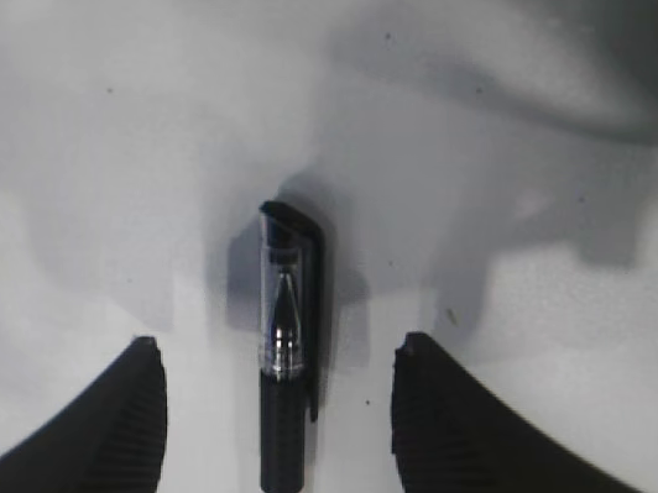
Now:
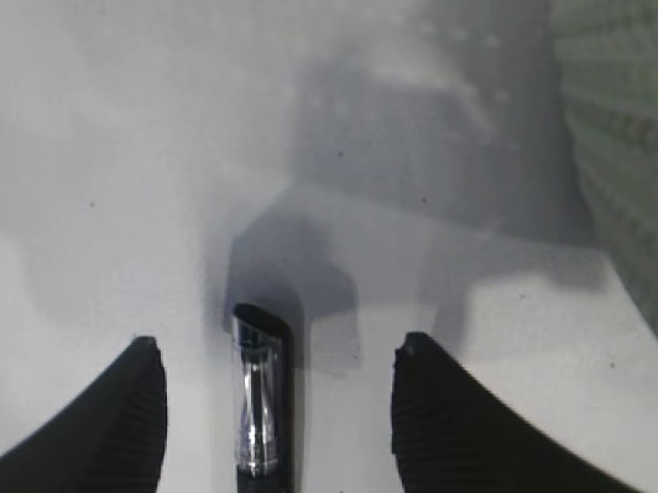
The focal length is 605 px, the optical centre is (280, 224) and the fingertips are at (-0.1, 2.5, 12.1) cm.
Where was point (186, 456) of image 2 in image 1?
[204, 366]
